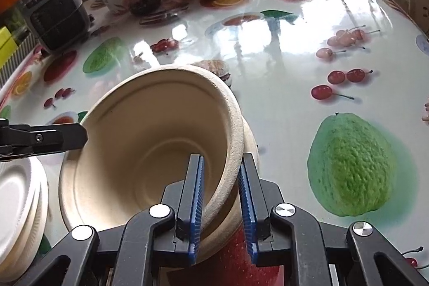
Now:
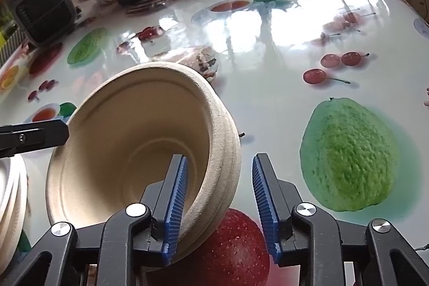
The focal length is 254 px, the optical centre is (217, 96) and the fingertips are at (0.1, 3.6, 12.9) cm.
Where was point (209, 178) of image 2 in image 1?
[226, 178]
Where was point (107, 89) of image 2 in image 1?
[123, 89]
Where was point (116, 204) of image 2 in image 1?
[129, 204]
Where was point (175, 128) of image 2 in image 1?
[189, 129]
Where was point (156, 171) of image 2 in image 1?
[167, 171]
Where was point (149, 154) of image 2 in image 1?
[161, 155]
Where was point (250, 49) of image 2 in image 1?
[261, 65]
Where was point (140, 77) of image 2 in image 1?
[156, 79]
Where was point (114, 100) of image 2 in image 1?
[130, 101]
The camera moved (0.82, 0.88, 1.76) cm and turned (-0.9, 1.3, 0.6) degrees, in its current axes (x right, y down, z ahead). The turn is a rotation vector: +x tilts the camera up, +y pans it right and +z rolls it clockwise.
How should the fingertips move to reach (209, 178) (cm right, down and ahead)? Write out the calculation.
In image 1: (226, 178)
Lens distortion: too large to triangulate
Depth by eye ≈ 10.3 cm
Right of the camera = (x - centre x) × depth / focal length = (209 - 217) × 10.3 / 254 = -0.3 cm
Down from the camera = (y - centre y) × depth / focal length = (178 - 96) × 10.3 / 254 = 3.3 cm
Offset = (right, down, depth) - fingertips = (-0.3, 3.3, 10.3) - (0.1, 3.6, 12.9) = (-0.4, -0.3, -2.6) cm
If I closed now, would that point be between the fingertips? yes
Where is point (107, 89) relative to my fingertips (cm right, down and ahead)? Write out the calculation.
In image 1: (123, 89)
Lens distortion: too large to triangulate
Depth by eye ≈ 17.0 cm
Right of the camera ≈ -7.8 cm
Down from the camera ≈ -0.5 cm
Offset = (right, down, depth) - fingertips = (-7.8, -0.5, 17.0) - (0.1, 3.6, 12.9) = (-7.9, -4.1, 4.1) cm
If I closed now, would that point be between the fingertips? no
